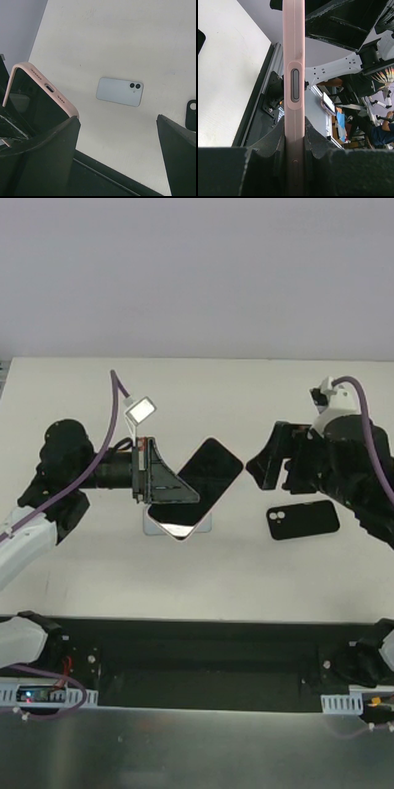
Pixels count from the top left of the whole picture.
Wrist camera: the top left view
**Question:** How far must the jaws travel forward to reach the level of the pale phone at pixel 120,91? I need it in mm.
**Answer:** 236mm from the fingertips.

